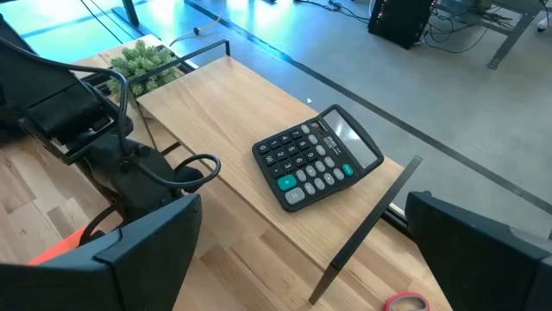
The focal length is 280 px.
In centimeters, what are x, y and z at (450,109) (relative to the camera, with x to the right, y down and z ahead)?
(144.2, -40.4, 237.1)

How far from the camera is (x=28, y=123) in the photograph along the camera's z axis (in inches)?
11.07

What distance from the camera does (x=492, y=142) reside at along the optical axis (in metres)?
2.151

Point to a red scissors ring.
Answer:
(405, 303)

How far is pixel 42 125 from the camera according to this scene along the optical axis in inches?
11.04

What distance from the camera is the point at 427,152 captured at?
203.8 centimetres

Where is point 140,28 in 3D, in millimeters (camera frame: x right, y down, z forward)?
(-1291, -1172, 2532)

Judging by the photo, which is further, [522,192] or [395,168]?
[522,192]

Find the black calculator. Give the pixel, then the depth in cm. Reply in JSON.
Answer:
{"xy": [318, 155], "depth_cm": 38.5}

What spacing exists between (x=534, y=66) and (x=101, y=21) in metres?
4.341

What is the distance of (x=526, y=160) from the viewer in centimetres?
205.4

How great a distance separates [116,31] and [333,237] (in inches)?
113.14

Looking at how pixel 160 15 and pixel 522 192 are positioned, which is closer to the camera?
pixel 522 192

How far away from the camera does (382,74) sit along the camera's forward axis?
2.623 metres

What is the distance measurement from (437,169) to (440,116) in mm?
607

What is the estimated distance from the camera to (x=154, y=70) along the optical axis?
52.3 cm

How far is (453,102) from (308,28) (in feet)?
5.419

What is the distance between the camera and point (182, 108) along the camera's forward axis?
46.7cm

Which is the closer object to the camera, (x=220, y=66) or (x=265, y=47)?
(x=220, y=66)
